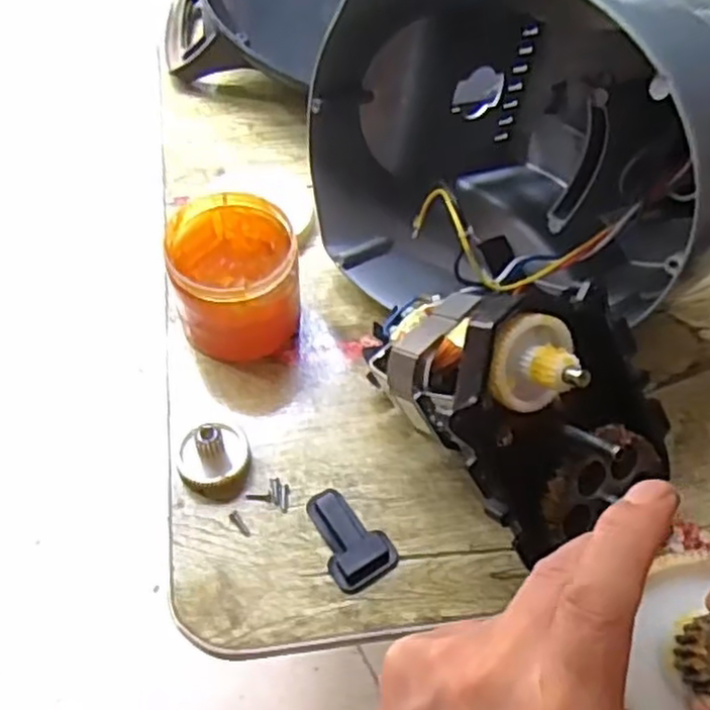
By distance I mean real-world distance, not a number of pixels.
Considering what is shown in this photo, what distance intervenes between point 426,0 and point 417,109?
71 millimetres

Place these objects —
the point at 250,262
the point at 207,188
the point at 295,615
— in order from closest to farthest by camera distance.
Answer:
the point at 295,615
the point at 250,262
the point at 207,188

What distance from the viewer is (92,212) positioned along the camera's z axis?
3.997 feet

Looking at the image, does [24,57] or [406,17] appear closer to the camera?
[406,17]

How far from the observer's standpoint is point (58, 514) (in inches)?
36.19

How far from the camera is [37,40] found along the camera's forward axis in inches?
57.41

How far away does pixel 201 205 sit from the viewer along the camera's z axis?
0.474 metres

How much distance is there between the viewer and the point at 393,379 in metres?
0.413

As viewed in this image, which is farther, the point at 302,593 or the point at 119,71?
the point at 119,71

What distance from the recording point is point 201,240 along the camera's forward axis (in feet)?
1.598

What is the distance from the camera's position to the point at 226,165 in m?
0.603

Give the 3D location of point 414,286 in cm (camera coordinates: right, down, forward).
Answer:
(4.3, -4.9, 53.6)

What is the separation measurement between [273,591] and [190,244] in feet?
0.746

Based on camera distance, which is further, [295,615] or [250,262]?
[250,262]

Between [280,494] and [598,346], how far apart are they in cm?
20.0

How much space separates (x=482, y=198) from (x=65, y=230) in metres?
0.854

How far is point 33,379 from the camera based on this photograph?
3.381 feet

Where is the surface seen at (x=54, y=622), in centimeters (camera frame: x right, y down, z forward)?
(-35.3, 31.4, 83.4)

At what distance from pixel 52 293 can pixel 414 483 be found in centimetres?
83.5

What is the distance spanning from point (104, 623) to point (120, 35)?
113.0 cm

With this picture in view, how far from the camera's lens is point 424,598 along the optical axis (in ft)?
1.351

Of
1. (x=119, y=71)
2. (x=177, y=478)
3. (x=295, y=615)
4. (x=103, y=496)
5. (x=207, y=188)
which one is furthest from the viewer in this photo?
(x=119, y=71)

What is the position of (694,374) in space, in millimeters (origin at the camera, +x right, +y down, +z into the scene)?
(228, 13, 506)
